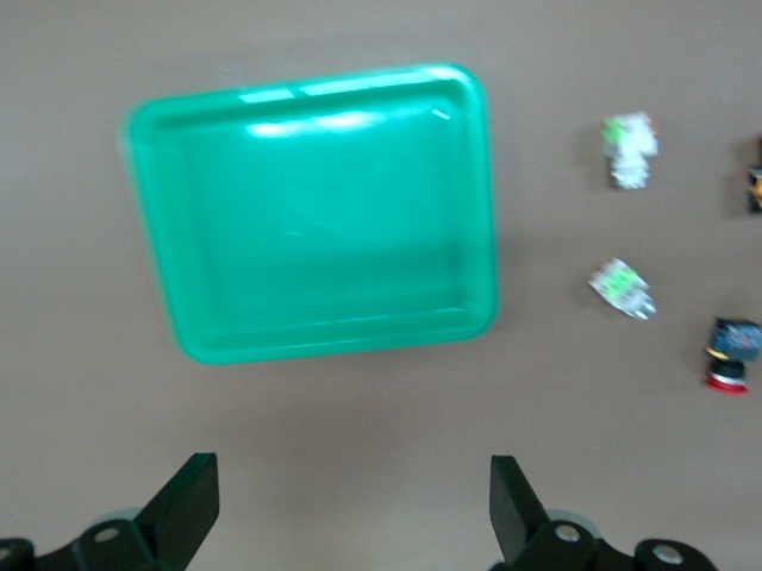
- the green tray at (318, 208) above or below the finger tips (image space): above
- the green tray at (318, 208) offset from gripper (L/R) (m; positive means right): -0.06
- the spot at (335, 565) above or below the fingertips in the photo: below
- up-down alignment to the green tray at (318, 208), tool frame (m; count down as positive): -0.12
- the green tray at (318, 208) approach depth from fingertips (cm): 32
